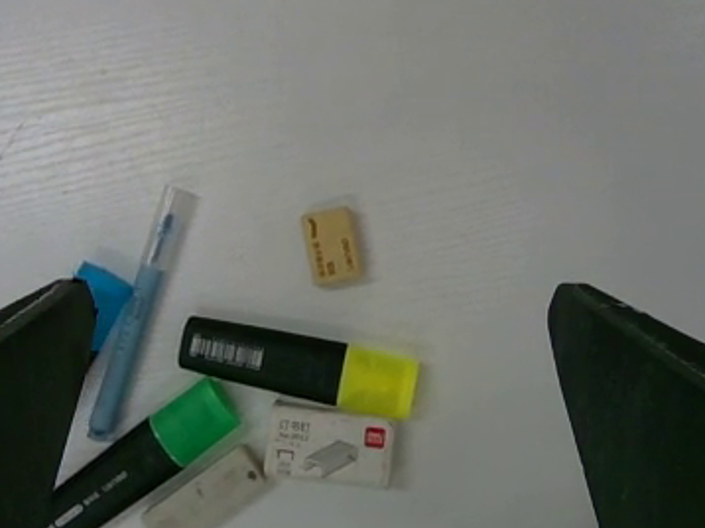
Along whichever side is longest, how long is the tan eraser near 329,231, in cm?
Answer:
3.4 cm.
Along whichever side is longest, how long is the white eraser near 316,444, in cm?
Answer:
5.2 cm.
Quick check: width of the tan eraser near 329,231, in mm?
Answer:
23 mm.
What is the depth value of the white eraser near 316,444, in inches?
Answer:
13.0 in.
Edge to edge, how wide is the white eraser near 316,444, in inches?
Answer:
1.1 in.
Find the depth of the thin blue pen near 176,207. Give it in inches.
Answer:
14.1 in.
